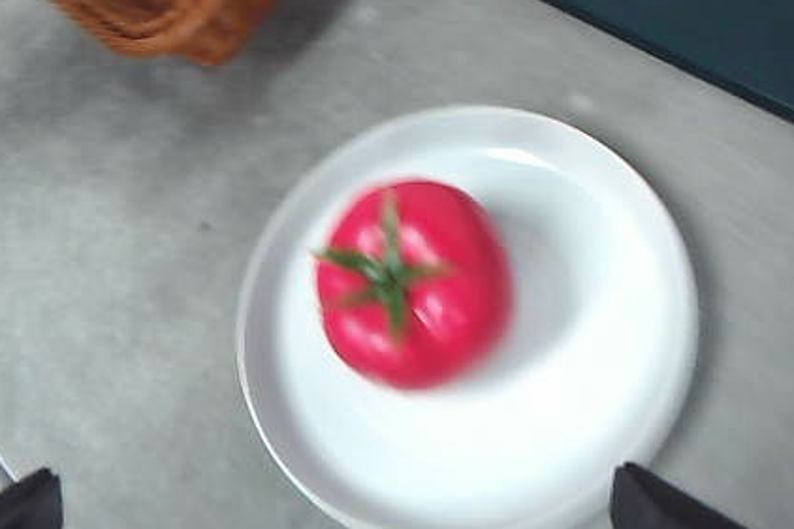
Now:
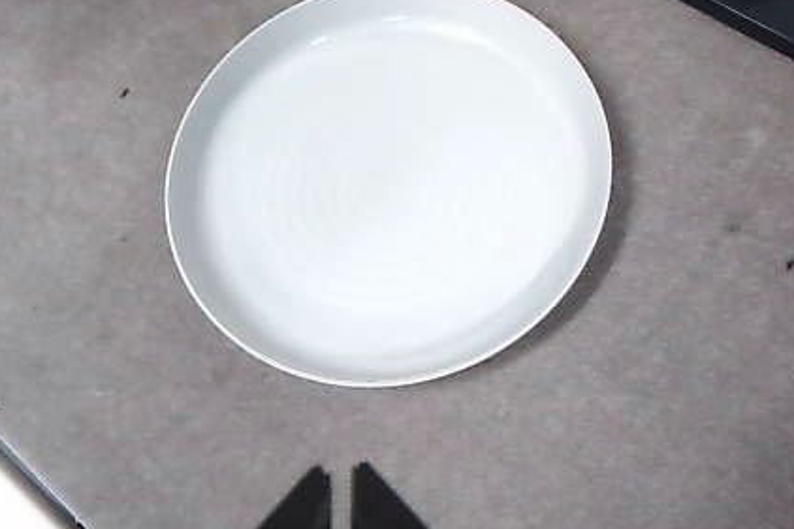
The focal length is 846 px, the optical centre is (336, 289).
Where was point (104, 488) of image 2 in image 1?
out of view
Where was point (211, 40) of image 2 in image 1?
[283, 172]
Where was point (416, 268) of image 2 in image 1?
[488, 411]
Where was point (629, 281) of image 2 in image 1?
[718, 428]
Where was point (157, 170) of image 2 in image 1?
[233, 306]
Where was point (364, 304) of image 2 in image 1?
[435, 449]
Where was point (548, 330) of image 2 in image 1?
hidden
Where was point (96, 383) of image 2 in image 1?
[180, 524]
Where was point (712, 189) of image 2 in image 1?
out of view
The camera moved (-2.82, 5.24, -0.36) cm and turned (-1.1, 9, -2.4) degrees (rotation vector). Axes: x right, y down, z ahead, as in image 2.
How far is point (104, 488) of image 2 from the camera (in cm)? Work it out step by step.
In image 1: out of view, so can't triangulate
Depth by eye ≈ 34.9 cm
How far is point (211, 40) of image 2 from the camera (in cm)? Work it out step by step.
In image 1: (283, 172)
Lens distortion: small
Without the rotation = (283, 172) rotated by (1.1, -9, 2.4) degrees = (152, 148)
Disparity in y = 148 - 40 = 108 px
Pixels from centre = 148 - 289 = -141 px
Depth = (focal length · move down - pixels from centre · move ahead) / disparity = (846 · 5.24 - (-141) · (-0.36)) / 108 = (4433.04 - 50.76) / 108 = 4382.28 / 108 = 40.6 cm
